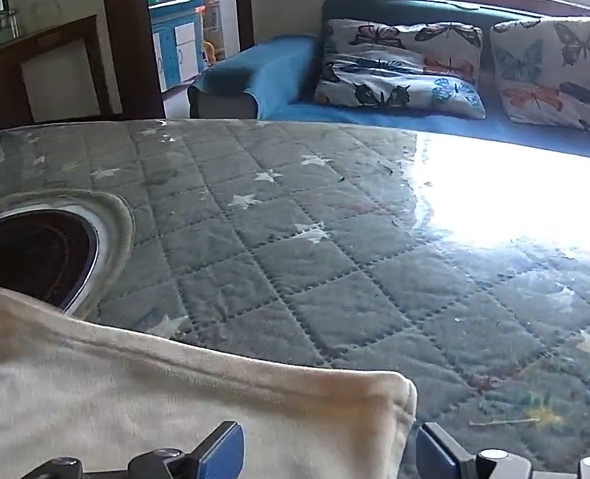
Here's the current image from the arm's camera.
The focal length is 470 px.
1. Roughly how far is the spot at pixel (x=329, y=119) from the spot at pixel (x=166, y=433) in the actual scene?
Approx. 136.6 cm
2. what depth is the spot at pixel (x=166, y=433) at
Approx. 18.9 cm
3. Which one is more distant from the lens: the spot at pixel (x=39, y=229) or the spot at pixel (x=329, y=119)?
The spot at pixel (x=329, y=119)
